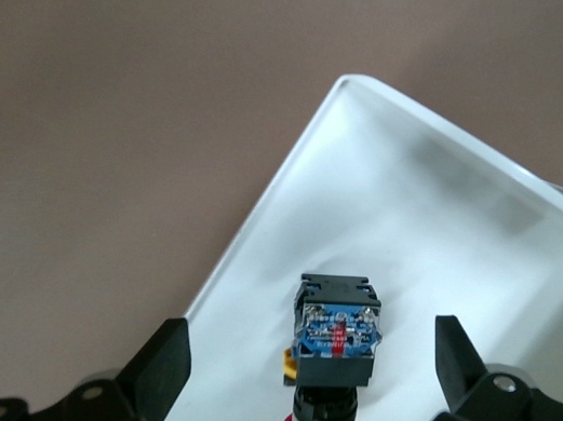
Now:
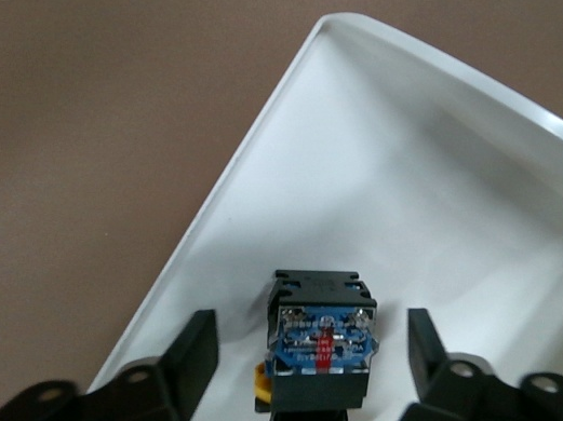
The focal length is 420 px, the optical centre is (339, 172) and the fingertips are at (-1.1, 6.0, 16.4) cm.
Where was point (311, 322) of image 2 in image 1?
[329, 317]
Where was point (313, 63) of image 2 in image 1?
[335, 110]
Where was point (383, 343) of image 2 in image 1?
[386, 335]
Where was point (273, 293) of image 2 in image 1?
[300, 292]
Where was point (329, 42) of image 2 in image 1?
[347, 95]
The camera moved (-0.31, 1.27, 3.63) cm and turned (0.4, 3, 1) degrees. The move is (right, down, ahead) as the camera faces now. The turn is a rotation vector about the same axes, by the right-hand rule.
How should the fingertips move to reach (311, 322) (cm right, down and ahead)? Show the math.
Same point in image 1: (329, 317)
Lens distortion: small
Without the rotation = (329, 317) rotated by (-0.4, -3, -1) degrees = (309, 321)
Shift in x = 309 - 311 = -2 px, too small to triangulate
Depth by eye: about 13.8 cm
Right of the camera = (x - centre x) * depth / focal length = (311 - 339) * 13.8 / 420 = -0.9 cm
Down from the camera = (y - centre y) * depth / focal length = (322 - 172) * 13.8 / 420 = 4.9 cm
From the fingertips = (right, down, depth) - fingertips = (-0.9, 4.9, 13.8) - (-1.1, 6.0, 16.4) = (0.2, -1.1, -2.6) cm
Between the fingers? maybe
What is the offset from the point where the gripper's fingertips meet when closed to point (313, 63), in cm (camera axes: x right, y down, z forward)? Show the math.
Same point in image 1: (335, 110)
Lens distortion: small
Without the rotation = (335, 110) rotated by (-0.4, -3, -1) degrees = (312, 113)
Shift in y = 113 - 63 = 50 px
Pixels from centre = 113 - 172 = -59 px
Depth = (focal length * move down - pixels from centre * move ahead) / shift = (420 * 1.27 - (-59) * 3.63) / 50 = (533.4 - (-214.17)) / 50 = 747.57 / 50 = 15.0 cm
Right of the camera = (x - centre x) * depth / focal length = (313 - 339) * 15.0 / 420 = -0.9 cm
Down from the camera = (y - centre y) * depth / focal length = (63 - 172) * 15.0 / 420 = -3.9 cm
From the fingertips = (right, down, depth) - fingertips = (-0.9, -3.9, 15.0) - (-1.1, 6.0, 16.4) = (0.2, -9.9, -1.4) cm
Between the fingers? no
